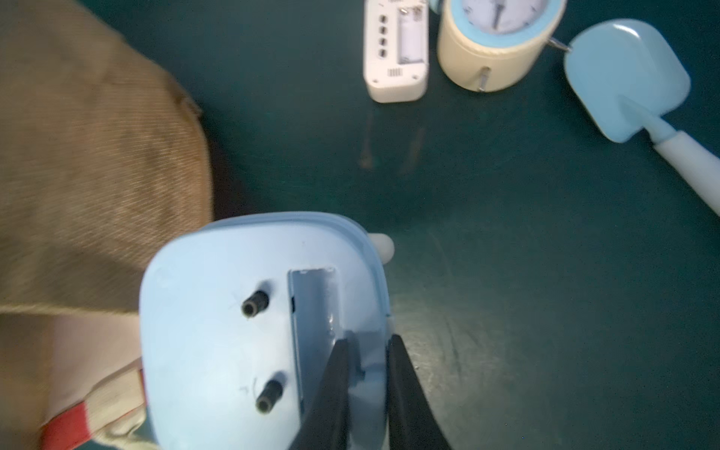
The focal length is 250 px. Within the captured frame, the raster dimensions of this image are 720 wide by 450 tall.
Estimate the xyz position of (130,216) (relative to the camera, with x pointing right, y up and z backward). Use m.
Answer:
(-0.154, 0.002, -0.169)

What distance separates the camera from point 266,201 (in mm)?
262

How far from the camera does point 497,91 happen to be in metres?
0.23

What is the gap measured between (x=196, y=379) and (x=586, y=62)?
1.075 feet

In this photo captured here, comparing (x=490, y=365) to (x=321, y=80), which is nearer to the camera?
(x=490, y=365)

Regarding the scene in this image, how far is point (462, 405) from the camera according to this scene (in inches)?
8.29

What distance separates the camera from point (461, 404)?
21.1 centimetres

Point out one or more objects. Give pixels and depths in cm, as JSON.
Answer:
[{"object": "pale-blue alarm clock", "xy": [233, 311], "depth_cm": 9.7}]

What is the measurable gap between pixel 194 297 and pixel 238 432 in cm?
5.3

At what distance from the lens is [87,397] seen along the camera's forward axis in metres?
0.23

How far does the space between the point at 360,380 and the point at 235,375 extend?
51mm

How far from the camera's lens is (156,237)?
0.586 feet

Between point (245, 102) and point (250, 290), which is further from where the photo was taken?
point (245, 102)

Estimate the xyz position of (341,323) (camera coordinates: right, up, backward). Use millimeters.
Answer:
(-6, -36, -94)

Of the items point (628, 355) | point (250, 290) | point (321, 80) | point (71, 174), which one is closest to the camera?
point (250, 290)

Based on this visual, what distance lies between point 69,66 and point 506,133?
1.078 feet

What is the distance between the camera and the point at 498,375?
208mm

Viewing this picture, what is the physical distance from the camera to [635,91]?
0.20 metres
